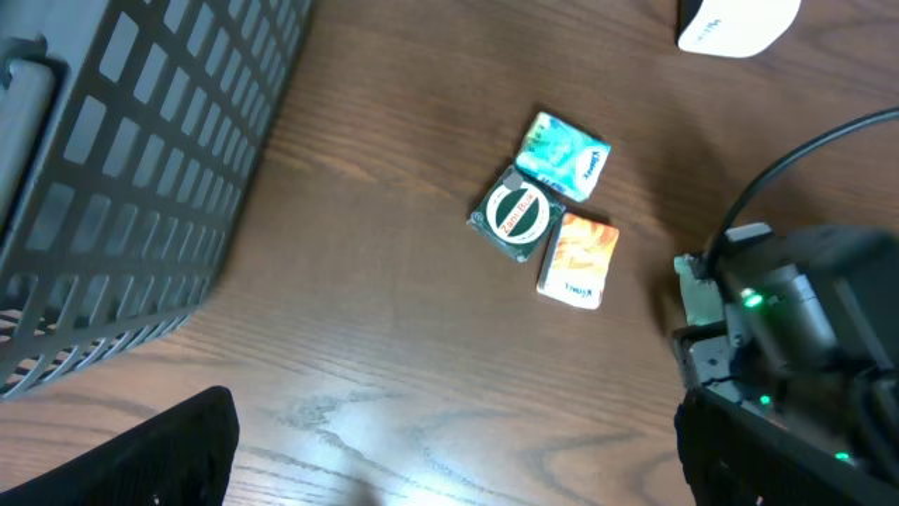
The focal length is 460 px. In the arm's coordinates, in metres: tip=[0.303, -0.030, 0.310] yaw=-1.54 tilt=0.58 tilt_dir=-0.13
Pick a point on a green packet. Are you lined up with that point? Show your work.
Green packet: at (516, 215)
Going straight down, the gripper lands at: (414, 330)
Error right in the image: about 0.085 m
Error up in the image: about 0.100 m
Image right, in the arm's axes = (cos(yaw), sin(yaw)) = (cos(-1.54), sin(-1.54)) = (0.031, -1.000)
Image up, in the arm's axes = (-sin(yaw), cos(yaw)) = (1.000, 0.031)
Move = error right * image right + error up * image up = 0.085 * (0.031, -1.000) + 0.100 * (1.000, 0.031) = (0.103, -0.082) m
New position = tip + move = (0.303, -0.030) + (0.103, -0.082) = (0.406, -0.112) m
Distance to move = sqrt(0.103^2 + (-0.082)^2) = 0.132 m
Lined up (within 0.02 m)? 0.132 >= 0.02, so no
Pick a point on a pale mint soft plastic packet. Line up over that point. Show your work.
Pale mint soft plastic packet: at (563, 156)
Going straight down, the gripper lands at: (414, 330)
Error right in the image: about 0.126 m
Error up in the image: about 0.153 m
Image right, in the arm's axes = (cos(yaw), sin(yaw)) = (cos(-1.54), sin(-1.54)) = (0.031, -1.000)
Image up, in the arm's axes = (-sin(yaw), cos(yaw)) = (1.000, 0.031)
Move = error right * image right + error up * image up = 0.126 * (0.031, -1.000) + 0.153 * (1.000, 0.031) = (0.157, -0.121) m
New position = tip + move = (0.303, -0.030) + (0.157, -0.121) = (0.460, -0.151) m
Distance to move = sqrt(0.157^2 + (-0.121)^2) = 0.198 m
Already lined up (within 0.02 m)? 0.198 >= 0.02, so no
